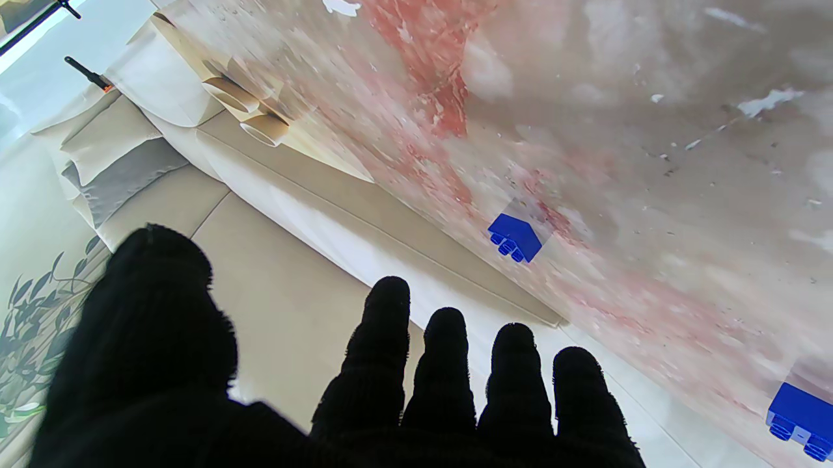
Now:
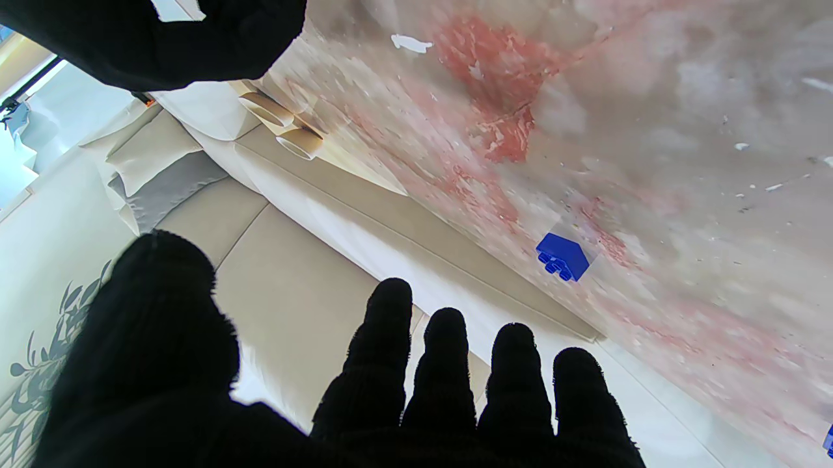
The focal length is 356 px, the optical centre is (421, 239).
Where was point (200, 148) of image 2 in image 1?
[160, 135]
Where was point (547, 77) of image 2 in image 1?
[469, 34]
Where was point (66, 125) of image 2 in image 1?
[26, 113]
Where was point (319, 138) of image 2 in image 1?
[285, 124]
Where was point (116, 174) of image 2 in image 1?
[70, 162]
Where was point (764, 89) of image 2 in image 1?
[671, 27]
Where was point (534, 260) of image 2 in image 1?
[491, 244]
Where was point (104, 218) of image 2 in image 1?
[56, 208]
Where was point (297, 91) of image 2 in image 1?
[257, 74]
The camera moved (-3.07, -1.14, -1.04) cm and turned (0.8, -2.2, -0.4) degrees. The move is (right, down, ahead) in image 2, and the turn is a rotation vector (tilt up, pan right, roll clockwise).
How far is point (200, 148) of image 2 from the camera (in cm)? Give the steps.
Same point in image 1: (160, 135)
Lens distortion: small
With the camera's turn undone = (160, 135) rotated by (-0.8, 2.2, 0.4) degrees = (182, 141)
Disparity in x = 182 − 200 = -18 px
Pixels from centre = 182 − 421 = -239 px
Depth = (focal length × move right − pixels from centre × move ahead) ÷ disparity = (356 × (-3.07) − (-239) × (-1.04)) ÷ (-18) = (-1092.92 − 248.56) ÷ (-18) = -1341.48 ÷ (-18) = 74.5 cm
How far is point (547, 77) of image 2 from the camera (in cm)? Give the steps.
Same point in image 1: (469, 34)
Lens distortion: small
With the camera's turn undone = (469, 34) rotated by (-0.8, 2.2, 0.4) degrees = (484, 40)
Disparity in x = 484 − 547 = -63 px
Pixels from centre = 484 − 421 = 63 px
Depth = (focal length × move right − pixels from centre × move ahead) ÷ disparity = (356 × (-3.07) − 63 × (-1.04)) ÷ (-63) = (-1092.92 − (-65.52)) ÷ (-63) = -1027.4 ÷ (-63) = 16.3 cm
